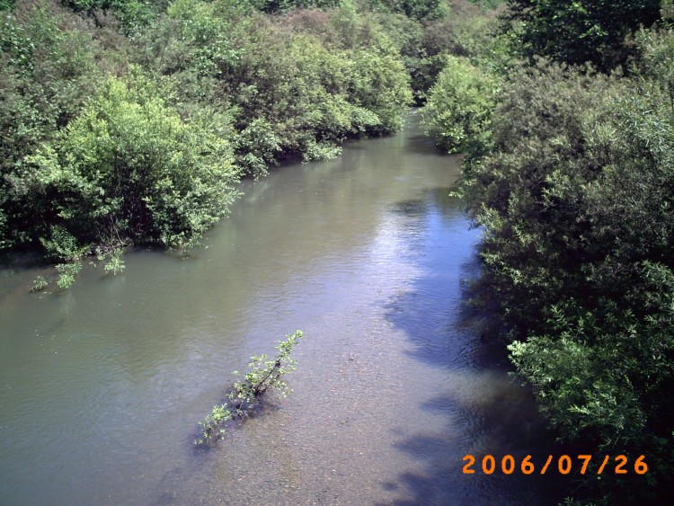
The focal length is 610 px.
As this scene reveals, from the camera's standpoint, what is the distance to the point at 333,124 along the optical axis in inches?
1256

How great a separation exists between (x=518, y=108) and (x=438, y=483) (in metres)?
7.43

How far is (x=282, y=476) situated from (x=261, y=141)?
63.5ft

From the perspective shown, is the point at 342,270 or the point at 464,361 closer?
the point at 464,361

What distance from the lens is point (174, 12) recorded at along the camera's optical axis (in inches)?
1042

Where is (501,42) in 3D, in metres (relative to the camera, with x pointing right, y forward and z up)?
(7.17, 26.89, 9.20)

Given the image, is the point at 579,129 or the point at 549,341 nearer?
the point at 549,341

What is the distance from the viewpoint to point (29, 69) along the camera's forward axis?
16438 millimetres

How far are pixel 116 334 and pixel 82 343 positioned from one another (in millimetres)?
647

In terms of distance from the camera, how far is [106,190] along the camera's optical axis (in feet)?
52.6

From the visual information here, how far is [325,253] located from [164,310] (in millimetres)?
4895

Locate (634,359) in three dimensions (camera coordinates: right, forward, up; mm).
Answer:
(3111, 6438, -1120)

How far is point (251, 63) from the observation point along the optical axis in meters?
25.9

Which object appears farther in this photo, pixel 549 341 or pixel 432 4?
pixel 432 4

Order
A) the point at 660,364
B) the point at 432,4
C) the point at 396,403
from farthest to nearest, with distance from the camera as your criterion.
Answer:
the point at 432,4 → the point at 396,403 → the point at 660,364

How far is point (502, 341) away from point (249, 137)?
55.6 feet

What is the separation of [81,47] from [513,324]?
14.9 m

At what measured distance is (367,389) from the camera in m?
10.1

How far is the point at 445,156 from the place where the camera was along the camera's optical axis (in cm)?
3042

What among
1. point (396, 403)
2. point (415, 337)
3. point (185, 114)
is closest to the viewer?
point (396, 403)

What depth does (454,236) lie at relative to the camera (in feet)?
59.0

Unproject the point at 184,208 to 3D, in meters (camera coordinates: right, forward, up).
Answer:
(-4.13, 16.67, 1.19)

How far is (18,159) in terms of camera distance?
15.1m
